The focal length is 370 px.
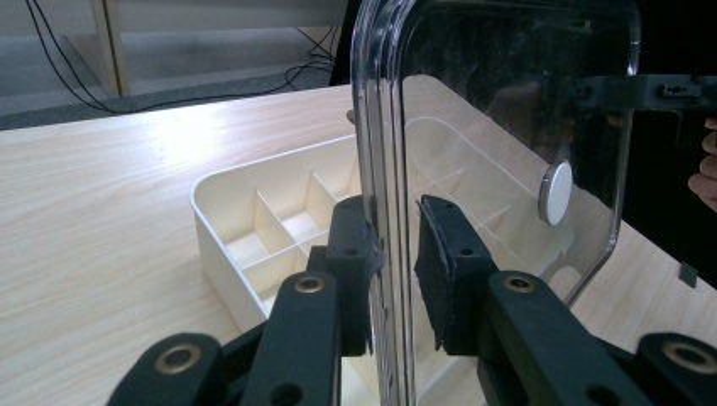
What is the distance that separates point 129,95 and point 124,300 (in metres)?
1.348

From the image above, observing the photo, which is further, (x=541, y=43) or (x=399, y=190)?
(x=541, y=43)

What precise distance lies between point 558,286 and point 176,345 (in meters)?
0.270

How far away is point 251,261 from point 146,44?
5.521 ft

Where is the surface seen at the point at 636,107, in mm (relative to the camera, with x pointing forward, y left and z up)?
(274, -209, 72)

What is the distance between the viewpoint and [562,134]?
0.257m

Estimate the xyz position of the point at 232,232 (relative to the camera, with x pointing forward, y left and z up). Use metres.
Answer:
(0.316, 0.109, -0.025)

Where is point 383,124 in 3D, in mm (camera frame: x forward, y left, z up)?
(87, -6, 19)

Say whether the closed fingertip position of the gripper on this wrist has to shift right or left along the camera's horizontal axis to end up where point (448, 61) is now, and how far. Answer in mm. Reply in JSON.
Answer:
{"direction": "right", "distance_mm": 30}

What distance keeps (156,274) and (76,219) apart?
0.278 ft

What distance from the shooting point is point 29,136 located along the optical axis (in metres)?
0.339

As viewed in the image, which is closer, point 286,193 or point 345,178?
point 286,193

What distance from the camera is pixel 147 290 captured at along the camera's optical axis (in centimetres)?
27.2

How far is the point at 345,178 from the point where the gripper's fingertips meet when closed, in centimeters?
26.7

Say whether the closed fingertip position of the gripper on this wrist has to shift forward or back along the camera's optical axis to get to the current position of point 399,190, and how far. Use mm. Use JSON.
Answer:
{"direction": "back", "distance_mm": 23}

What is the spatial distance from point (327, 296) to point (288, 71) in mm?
1865

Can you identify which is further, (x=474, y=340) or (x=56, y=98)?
(x=56, y=98)

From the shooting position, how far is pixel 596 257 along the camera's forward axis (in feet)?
0.948

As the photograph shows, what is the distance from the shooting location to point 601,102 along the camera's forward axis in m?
0.277

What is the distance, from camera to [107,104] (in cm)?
126.7

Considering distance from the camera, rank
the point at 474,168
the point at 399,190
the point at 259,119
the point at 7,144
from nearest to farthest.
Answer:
the point at 399,190 < the point at 474,168 < the point at 7,144 < the point at 259,119

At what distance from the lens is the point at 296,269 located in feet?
0.946

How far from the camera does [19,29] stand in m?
1.118

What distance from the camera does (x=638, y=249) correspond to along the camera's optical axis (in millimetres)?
501

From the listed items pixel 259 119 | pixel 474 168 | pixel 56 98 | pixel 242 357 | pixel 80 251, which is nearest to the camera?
pixel 242 357

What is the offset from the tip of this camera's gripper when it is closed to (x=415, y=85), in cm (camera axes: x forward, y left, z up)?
(2.6, -1.2, 5.2)

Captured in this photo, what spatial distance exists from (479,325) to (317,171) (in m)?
0.279
